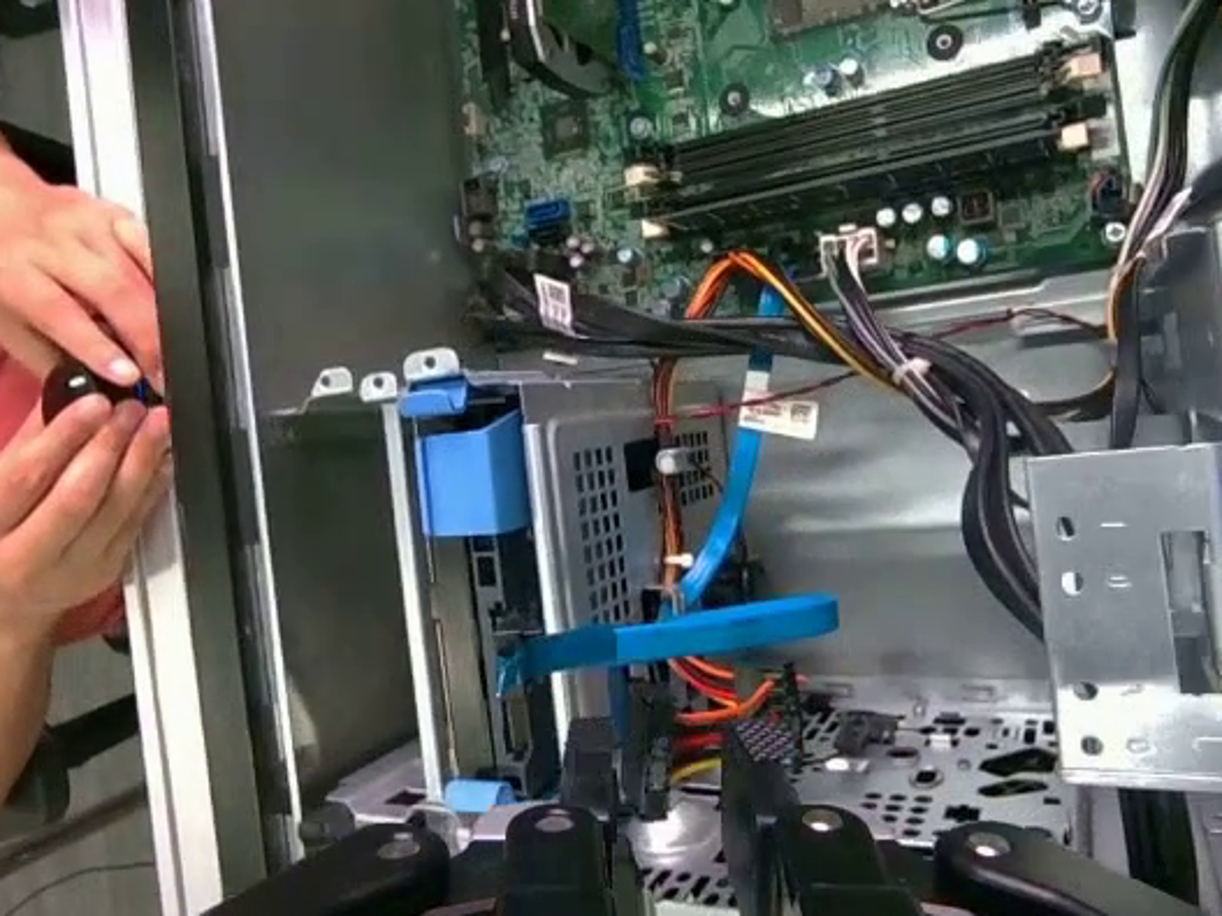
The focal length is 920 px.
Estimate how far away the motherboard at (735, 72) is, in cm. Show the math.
Real span ≈ 24.9 cm
Opposite edges: (463, 78), (1110, 66)
Apparent span = √((1110 − 463)² + (78 − 66)²) = 647 px
Distance = focal length × real span ÷ apparent span = 920 × 24.9 ÷ 647 = 35.4 cm
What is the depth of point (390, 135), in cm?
34.8
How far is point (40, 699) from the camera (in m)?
0.59
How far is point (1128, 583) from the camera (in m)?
0.16
